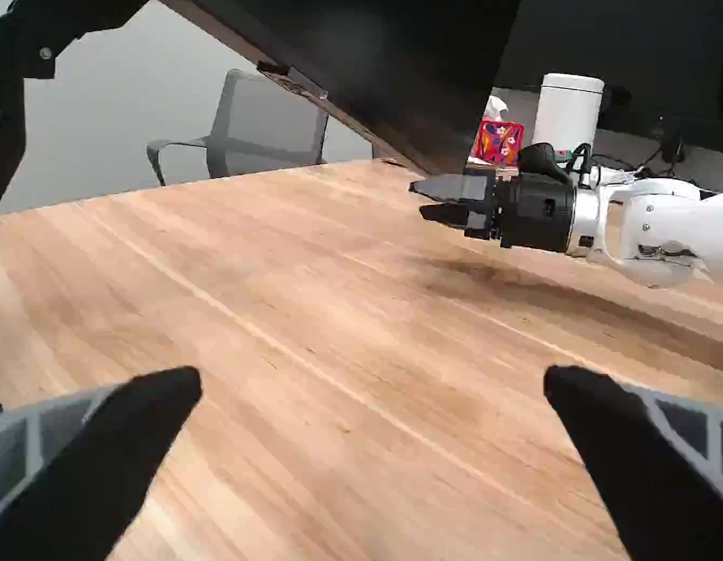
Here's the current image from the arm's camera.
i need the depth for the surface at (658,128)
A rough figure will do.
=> The depth of the surface at (658,128) is 134cm.
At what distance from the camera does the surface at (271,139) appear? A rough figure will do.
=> The depth of the surface at (271,139) is 175cm.
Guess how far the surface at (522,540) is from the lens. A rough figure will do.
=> The image puts the surface at (522,540) at a depth of 29cm.
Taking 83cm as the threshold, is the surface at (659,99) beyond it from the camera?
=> yes
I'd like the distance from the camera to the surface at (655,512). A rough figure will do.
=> The camera sees the surface at (655,512) at a depth of 8cm.
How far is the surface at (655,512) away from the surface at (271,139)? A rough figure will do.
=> Measured in 3D, the distance from the surface at (655,512) to the surface at (271,139) is 179cm.
